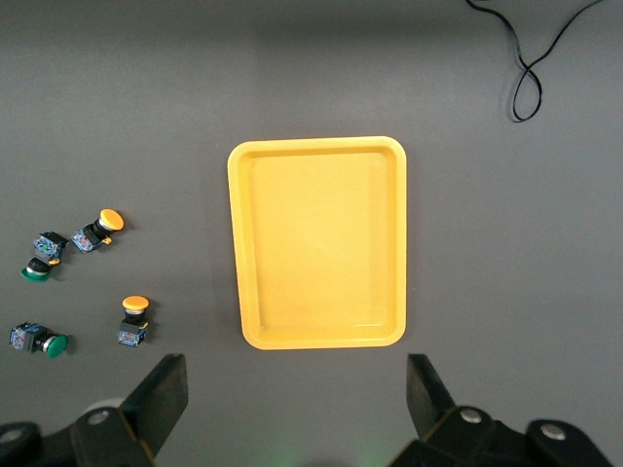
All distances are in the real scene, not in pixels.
- I'd like to know the distance between pixel <390, 361> and pixel <376, 26>. Use a full sentence.
- Measured in 3D, the distance from pixel <390, 361> to pixel <376, 26> is 53.5 cm.
- Distance from camera: which is greater, pixel <455, 26> or pixel <578, 436>? Use a full sentence.
- Between pixel <455, 26> and pixel <578, 436>, the object deeper in the scene is pixel <455, 26>.
- the depth at pixel <390, 361>? Tell me briefly.
- Looking through the camera, pixel <390, 361> is about 65.1 cm away.
- Q: distance between pixel <578, 436> and pixel <159, 225>? Tell me briefly.
- The distance from pixel <578, 436> to pixel <159, 225> is 61.3 cm.
- Next: pixel <348, 334> or pixel <376, 26>, which is closer to the camera? Use a full sentence.
- In this photo, of pixel <348, 334> and pixel <376, 26>, the one closer to the camera is pixel <376, 26>.
- How long would a straight line from pixel <455, 26> to pixel <348, 334> be? Tell me briefly.
- The estimated distance from pixel <348, 334> to pixel <455, 26> is 49.9 cm.
- At what distance from the camera does pixel <159, 225> appear? Use a full sentence.
- From the viewpoint of this photo, pixel <159, 225> is 61.3 cm away.
